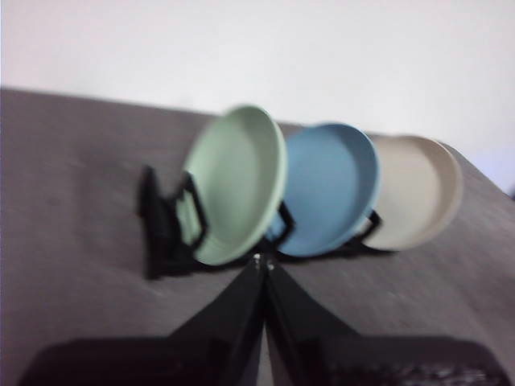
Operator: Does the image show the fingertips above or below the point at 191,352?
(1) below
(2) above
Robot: 2
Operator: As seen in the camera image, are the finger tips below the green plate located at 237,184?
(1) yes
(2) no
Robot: 1
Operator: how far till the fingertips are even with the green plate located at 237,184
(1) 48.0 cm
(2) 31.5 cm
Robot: 2
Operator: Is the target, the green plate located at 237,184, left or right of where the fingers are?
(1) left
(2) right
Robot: 1
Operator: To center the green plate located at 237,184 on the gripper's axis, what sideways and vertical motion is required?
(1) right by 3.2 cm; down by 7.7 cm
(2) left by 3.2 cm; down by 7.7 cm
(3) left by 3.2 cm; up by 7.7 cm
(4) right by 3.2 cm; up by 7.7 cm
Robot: 2
